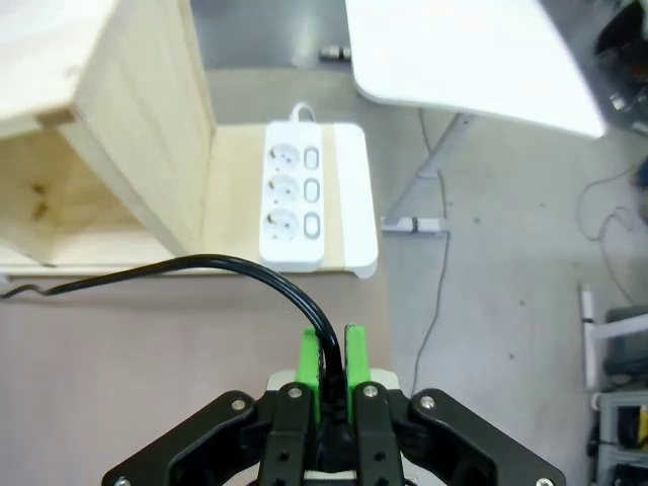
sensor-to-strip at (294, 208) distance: 39.2 centimetres
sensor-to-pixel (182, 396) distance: 40.4 centimetres
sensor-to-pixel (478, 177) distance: 158.6 centimetres
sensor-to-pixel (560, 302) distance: 145.7 centimetres
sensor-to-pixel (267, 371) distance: 42.5 centimetres
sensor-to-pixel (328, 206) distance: 43.6 centimetres
